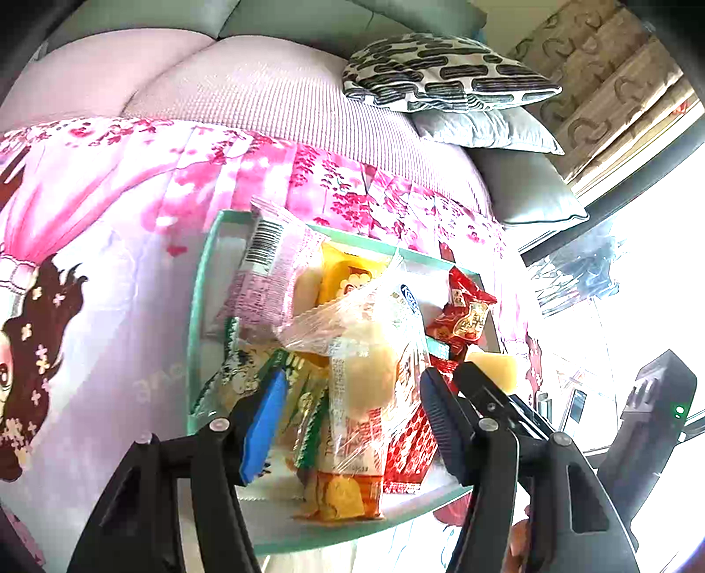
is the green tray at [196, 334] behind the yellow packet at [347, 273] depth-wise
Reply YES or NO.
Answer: NO
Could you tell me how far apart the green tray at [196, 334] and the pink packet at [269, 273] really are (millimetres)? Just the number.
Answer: 58
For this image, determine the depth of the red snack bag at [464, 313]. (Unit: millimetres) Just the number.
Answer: 235
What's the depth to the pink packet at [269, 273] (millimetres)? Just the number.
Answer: 159
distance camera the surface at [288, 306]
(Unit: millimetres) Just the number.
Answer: 165
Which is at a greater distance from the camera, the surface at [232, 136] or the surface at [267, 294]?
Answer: surface at [232, 136]
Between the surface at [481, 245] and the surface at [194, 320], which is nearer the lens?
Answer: surface at [194, 320]
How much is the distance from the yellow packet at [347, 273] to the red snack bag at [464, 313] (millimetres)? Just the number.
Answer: 121
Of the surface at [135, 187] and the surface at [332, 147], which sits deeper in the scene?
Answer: surface at [332, 147]
